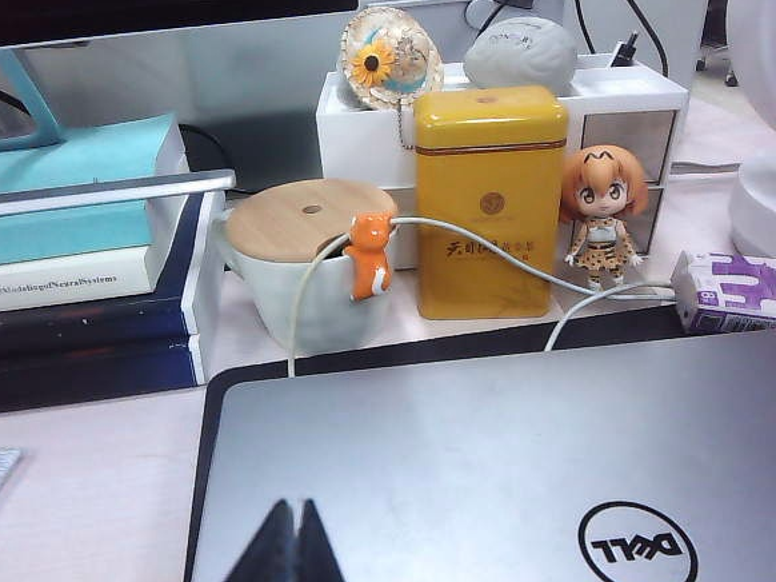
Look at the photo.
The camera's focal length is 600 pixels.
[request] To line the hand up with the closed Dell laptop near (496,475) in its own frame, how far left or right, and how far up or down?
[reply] right: 6.4 cm; down: 11.9 cm
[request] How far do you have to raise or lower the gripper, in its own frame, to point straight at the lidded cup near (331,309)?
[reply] down: 11.5 cm
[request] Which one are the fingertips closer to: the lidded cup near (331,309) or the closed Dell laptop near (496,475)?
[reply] the closed Dell laptop
